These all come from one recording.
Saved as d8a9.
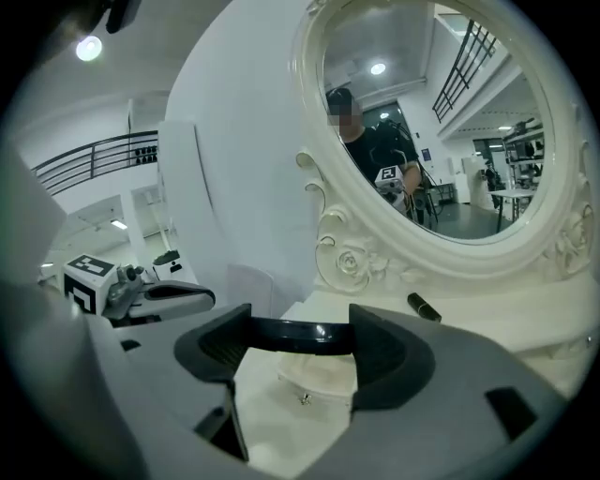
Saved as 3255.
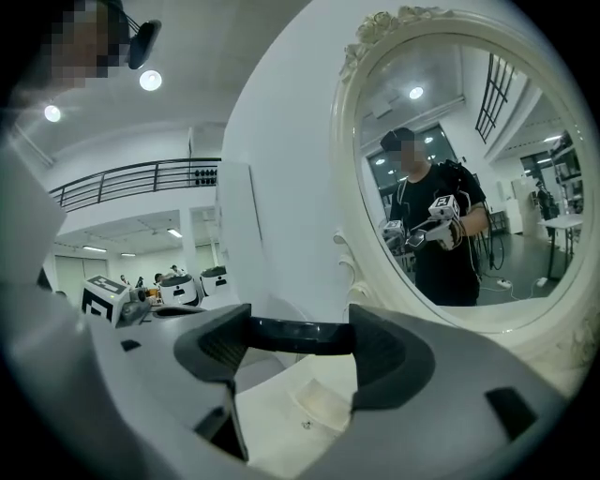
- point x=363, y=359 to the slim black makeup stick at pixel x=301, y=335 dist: 4 centimeters
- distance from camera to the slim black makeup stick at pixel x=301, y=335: 8 centimeters
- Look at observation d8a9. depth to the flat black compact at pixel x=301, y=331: 8 centimeters
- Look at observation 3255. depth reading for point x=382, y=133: 23 centimeters
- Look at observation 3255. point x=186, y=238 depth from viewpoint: 230 centimeters
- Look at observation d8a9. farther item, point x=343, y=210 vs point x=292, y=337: point x=343, y=210
